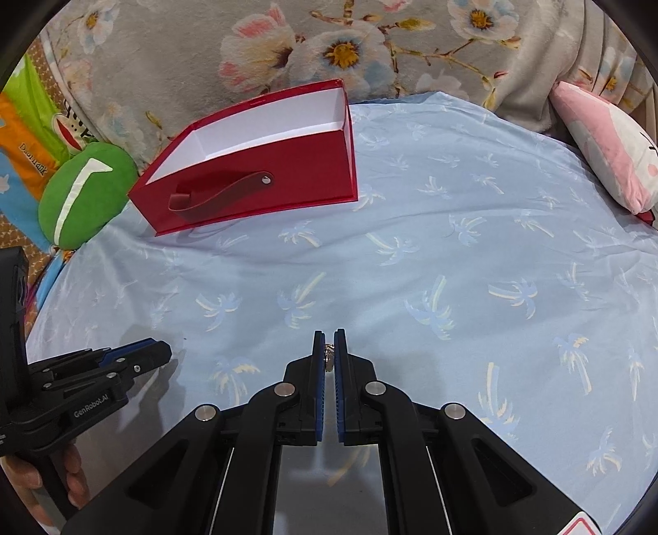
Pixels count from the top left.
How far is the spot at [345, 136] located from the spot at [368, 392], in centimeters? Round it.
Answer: Straight line: 23 centimeters.
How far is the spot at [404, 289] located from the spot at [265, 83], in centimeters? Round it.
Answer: Straight line: 51 centimeters.
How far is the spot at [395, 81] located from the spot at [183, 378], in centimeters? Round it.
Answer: Straight line: 62 centimeters.
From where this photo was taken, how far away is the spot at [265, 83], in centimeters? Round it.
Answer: It's about 41 centimeters away.
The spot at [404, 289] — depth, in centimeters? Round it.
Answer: Depth: 20 centimeters.
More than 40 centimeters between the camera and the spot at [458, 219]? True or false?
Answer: false
